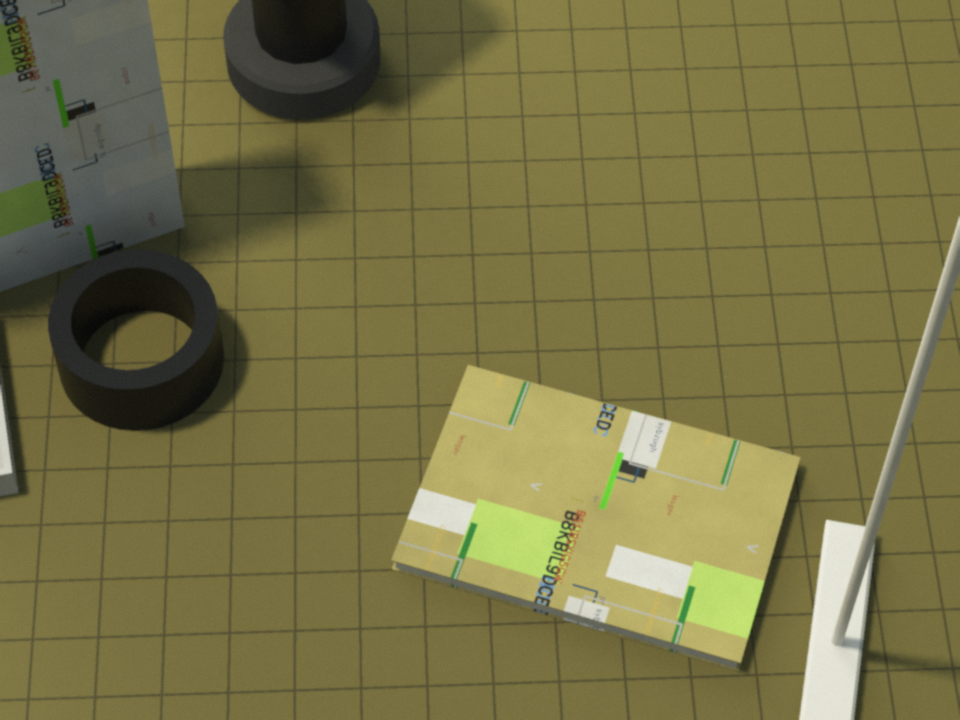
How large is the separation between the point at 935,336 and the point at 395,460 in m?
0.443

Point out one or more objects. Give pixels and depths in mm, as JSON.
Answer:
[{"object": "book", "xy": [599, 516], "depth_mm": 1387}]

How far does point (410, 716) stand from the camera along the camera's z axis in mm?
1328

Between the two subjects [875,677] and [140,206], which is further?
[140,206]

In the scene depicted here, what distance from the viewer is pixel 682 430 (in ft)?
4.661

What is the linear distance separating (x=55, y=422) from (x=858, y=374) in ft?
1.650

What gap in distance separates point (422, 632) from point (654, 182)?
0.365 m

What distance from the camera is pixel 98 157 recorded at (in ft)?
4.673

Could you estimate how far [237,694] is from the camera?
4.377ft

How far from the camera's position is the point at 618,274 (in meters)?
1.499

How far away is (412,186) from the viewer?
1.537 meters

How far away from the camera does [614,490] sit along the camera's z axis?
1397 millimetres

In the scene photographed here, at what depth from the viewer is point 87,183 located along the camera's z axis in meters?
1.439

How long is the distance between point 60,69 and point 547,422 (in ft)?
1.184

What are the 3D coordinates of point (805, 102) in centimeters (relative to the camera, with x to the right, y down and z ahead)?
(22.2, -17.6, 158.0)

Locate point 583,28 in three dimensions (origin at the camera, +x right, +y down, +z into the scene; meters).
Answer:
(0.072, -0.231, 1.615)

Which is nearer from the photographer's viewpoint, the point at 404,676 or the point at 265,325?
the point at 404,676
